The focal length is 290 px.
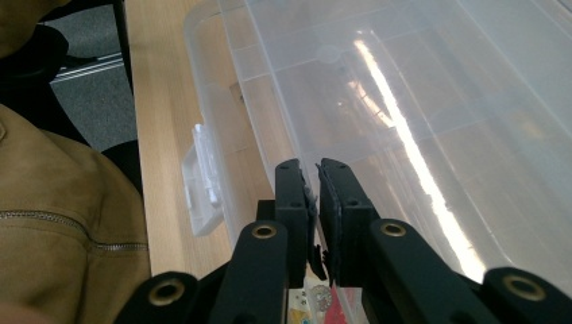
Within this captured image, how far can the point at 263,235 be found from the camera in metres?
0.070

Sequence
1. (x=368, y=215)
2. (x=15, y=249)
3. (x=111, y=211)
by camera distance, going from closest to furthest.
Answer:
(x=368, y=215)
(x=15, y=249)
(x=111, y=211)

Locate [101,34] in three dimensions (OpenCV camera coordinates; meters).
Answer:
(-0.870, -0.604, 1.379)

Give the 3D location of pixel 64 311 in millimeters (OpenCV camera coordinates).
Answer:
(-173, 117, 227)

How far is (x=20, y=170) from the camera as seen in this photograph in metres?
0.251

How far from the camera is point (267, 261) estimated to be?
6.0 centimetres

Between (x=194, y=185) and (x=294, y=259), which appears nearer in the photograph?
(x=294, y=259)

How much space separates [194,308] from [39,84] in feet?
1.366

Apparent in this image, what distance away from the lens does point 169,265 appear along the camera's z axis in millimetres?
264

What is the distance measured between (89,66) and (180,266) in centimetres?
132.7

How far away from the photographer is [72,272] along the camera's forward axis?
23.8 centimetres

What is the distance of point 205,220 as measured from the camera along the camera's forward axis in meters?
0.207

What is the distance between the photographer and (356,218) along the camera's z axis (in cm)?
7.7

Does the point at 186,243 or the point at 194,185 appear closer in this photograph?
the point at 194,185

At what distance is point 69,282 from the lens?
0.234m

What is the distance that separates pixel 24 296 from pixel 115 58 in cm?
130.7

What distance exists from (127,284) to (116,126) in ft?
3.150

